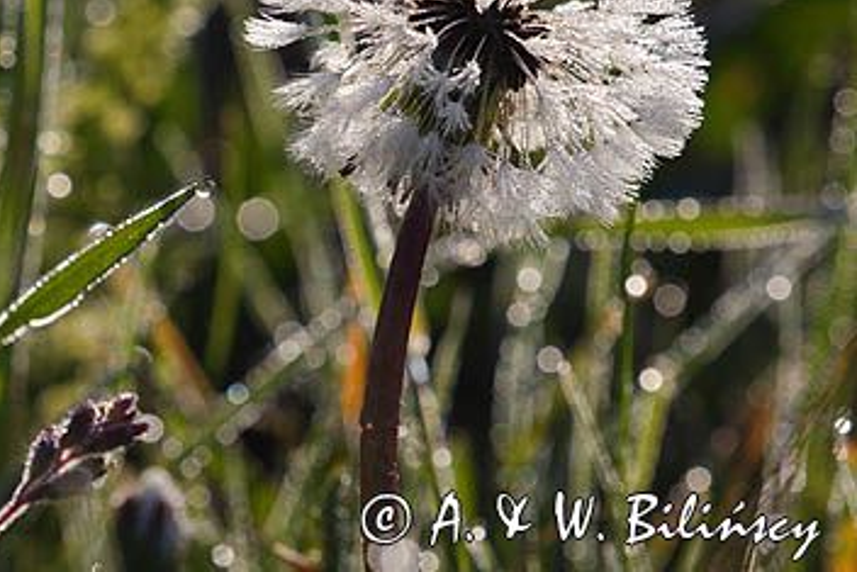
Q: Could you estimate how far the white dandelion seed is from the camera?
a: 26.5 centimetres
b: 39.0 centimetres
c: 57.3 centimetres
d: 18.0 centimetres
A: a: 26.5 centimetres
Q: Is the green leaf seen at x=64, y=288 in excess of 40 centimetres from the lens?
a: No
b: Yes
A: a: No
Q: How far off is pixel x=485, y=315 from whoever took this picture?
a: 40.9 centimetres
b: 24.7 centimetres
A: a: 40.9 centimetres
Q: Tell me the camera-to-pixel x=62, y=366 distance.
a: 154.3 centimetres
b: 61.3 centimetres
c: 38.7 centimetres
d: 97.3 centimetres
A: c: 38.7 centimetres
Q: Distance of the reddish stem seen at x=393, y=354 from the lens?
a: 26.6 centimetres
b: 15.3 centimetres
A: a: 26.6 centimetres
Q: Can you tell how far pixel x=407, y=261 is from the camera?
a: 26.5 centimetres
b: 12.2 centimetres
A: a: 26.5 centimetres
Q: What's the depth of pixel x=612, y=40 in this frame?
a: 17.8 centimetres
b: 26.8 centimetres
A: b: 26.8 centimetres
